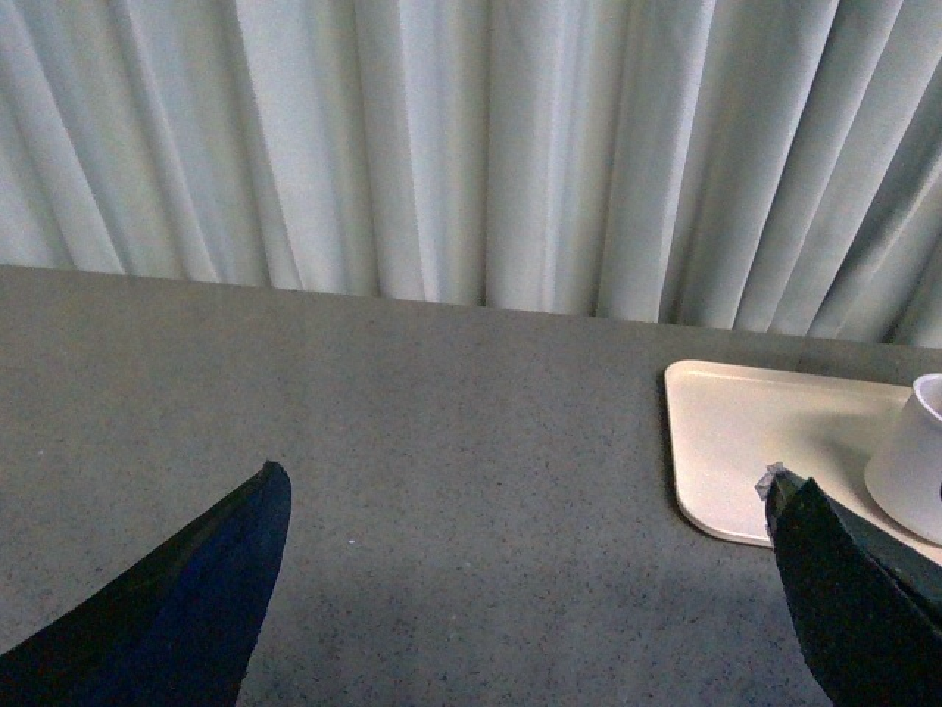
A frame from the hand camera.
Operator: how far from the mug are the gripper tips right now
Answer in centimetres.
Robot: 40.1 centimetres.
